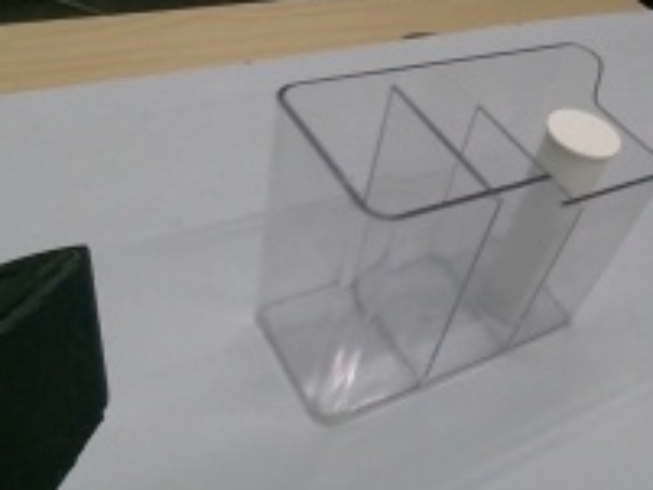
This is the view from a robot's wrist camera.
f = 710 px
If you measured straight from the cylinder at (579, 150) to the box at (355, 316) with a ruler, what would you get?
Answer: 94 mm
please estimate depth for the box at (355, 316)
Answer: 207 mm
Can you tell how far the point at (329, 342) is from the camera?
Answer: 221 mm
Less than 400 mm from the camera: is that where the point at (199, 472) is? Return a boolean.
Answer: true
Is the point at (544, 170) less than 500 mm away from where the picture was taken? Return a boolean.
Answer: true
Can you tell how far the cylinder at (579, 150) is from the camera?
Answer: 228 mm
